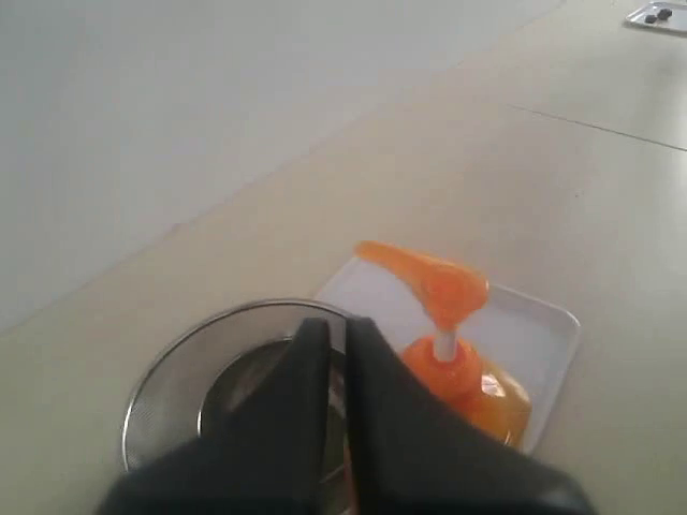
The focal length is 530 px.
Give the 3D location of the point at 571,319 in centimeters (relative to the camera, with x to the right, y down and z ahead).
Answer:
(24.0, 8.9, 55.4)

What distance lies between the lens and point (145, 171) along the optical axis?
649 millimetres

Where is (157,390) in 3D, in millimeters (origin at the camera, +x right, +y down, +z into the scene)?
(-152, 129, 439)

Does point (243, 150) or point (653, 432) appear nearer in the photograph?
point (653, 432)

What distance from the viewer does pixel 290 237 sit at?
69.8 cm

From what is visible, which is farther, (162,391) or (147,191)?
(147,191)

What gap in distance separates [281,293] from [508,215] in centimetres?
31.8

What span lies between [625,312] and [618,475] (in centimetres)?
18.8

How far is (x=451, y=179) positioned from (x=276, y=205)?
0.26m

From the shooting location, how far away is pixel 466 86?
1.04 metres

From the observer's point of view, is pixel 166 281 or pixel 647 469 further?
pixel 166 281

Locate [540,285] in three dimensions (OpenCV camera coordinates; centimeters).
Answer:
(22.3, 5.9, 59.6)

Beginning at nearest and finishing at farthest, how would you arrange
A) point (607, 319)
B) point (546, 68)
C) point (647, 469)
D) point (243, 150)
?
point (647, 469)
point (607, 319)
point (243, 150)
point (546, 68)

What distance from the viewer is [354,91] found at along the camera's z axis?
2.886 ft

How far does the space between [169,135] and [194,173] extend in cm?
6.9

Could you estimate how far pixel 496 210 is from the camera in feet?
2.33

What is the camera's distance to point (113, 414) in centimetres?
49.9

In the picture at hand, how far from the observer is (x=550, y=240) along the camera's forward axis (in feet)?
2.15

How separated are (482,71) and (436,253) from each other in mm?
589

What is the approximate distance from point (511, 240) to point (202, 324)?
0.39 m

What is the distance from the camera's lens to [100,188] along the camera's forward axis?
0.61 meters

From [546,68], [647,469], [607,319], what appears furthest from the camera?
[546,68]

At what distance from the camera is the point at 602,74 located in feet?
3.38
